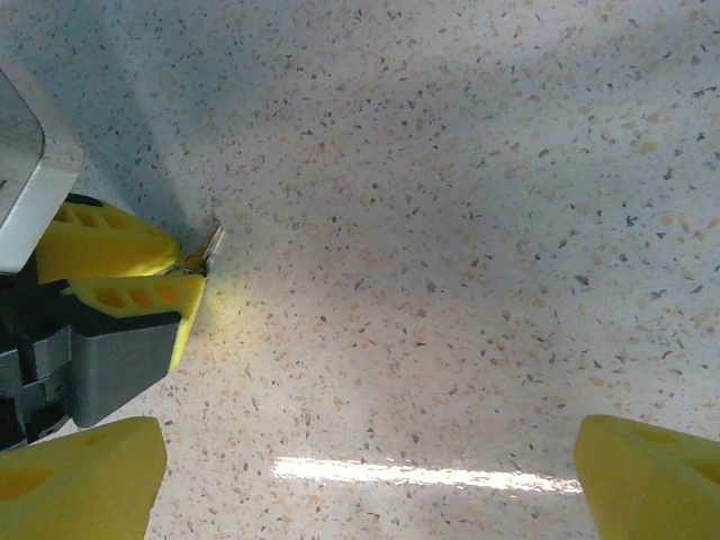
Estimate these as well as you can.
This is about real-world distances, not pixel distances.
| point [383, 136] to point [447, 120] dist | 2.5 cm |
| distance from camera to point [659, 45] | 13.2 cm |
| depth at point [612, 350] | 14.0 cm |
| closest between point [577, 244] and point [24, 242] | point [24, 242] |
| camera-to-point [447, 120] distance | 15.8 cm |
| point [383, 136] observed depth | 16.8 cm |
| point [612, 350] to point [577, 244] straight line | 3.6 cm |
